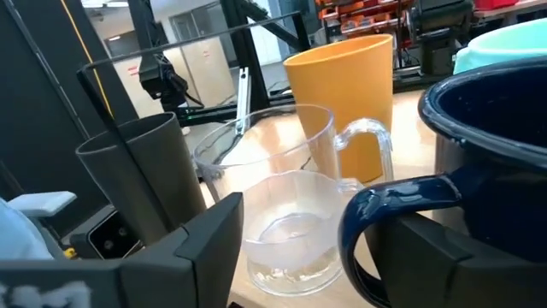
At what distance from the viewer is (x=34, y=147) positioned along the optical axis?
72.01 inches

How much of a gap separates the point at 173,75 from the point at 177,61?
314.1 centimetres

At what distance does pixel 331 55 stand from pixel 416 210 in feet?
0.600

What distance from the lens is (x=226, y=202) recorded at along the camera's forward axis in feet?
0.305

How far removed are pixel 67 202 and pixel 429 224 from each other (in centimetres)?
101.2

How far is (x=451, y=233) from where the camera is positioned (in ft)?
0.227

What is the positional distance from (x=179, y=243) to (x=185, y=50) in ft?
12.994

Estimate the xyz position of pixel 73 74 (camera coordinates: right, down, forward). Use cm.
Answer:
(-148.6, -60.3, 203.0)

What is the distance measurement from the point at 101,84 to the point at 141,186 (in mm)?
2466

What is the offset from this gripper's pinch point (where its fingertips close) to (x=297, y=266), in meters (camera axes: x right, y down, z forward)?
(0.002, 0.042, 0.043)

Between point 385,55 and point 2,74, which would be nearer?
point 385,55

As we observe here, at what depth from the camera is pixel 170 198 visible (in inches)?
8.52

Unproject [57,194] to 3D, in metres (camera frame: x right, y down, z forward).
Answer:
(-0.677, 0.119, 0.855)

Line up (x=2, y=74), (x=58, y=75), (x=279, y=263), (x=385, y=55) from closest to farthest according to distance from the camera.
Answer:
(x=279, y=263) < (x=385, y=55) < (x=2, y=74) < (x=58, y=75)

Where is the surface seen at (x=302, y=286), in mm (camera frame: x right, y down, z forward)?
(15, 72, 154)

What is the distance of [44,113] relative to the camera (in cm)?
187.5

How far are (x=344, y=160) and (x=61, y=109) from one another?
237.9 cm

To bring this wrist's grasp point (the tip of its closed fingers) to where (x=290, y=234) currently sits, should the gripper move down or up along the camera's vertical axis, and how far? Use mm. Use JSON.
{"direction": "down", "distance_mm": 22}

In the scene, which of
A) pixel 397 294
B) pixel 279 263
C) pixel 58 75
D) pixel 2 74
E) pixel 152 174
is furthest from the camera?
pixel 58 75

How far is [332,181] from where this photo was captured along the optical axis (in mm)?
140

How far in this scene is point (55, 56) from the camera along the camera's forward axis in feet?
6.326

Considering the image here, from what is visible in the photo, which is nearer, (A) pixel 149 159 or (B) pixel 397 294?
(B) pixel 397 294

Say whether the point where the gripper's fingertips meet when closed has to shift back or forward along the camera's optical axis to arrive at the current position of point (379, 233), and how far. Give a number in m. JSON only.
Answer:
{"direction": "back", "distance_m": 0.020}

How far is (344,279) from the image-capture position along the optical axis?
0.505 ft

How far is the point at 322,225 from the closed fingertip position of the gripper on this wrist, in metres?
0.042

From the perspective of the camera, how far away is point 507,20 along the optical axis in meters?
1.790

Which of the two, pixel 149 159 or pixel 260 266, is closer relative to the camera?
pixel 260 266
